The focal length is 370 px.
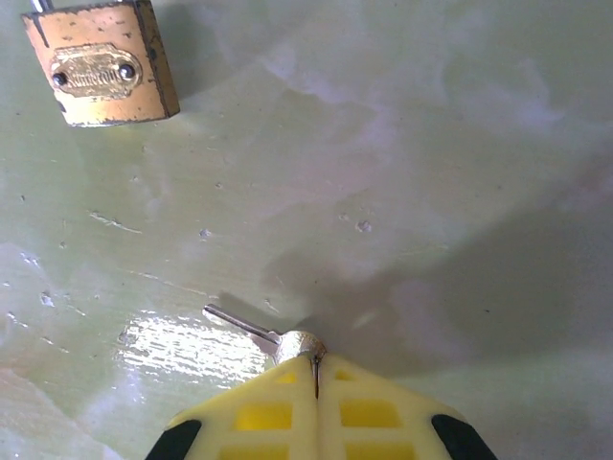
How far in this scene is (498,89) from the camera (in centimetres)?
8.8

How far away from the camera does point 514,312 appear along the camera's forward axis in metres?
0.089

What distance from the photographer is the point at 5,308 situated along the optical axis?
0.111 metres

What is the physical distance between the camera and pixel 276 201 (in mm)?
97

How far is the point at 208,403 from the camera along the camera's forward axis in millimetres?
69

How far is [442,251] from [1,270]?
12.7 centimetres

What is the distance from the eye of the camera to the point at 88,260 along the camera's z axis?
0.107m

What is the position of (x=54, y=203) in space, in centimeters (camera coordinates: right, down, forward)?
(-7.4, -0.8, 10.8)

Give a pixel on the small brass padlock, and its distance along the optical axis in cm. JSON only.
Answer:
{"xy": [101, 67], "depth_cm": 8.5}

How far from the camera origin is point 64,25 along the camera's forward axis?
82 millimetres

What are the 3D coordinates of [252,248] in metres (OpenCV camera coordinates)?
(-0.015, 0.005, 0.099)

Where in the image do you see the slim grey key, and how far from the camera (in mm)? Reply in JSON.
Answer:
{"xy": [244, 328], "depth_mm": 100}

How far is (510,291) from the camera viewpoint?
8.9 cm

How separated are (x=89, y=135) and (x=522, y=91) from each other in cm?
11.5

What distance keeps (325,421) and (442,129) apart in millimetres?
70

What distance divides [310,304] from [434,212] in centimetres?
3.9
